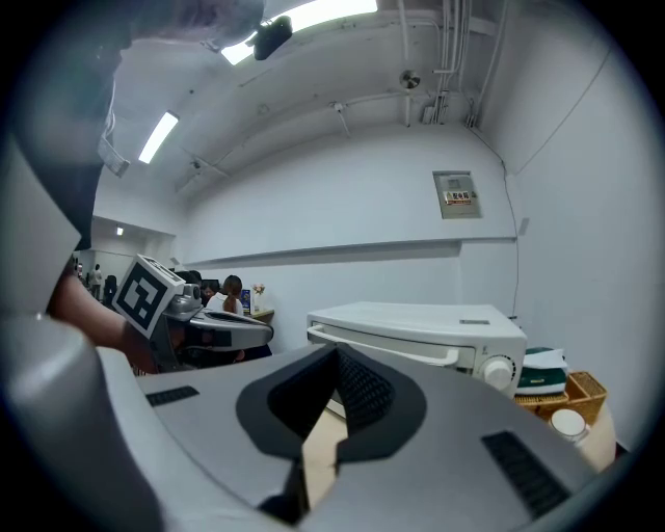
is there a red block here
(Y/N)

N

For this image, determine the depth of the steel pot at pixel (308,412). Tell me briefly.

No steel pot in view, so I can't say.

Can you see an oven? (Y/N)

Y

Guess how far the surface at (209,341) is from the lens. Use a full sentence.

The surface at (209,341) has a depth from the camera of 0.4 ft.

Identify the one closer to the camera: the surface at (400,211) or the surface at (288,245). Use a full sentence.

Weighing the surface at (400,211) against the surface at (288,245) for camera distance, the nearer is the surface at (400,211).

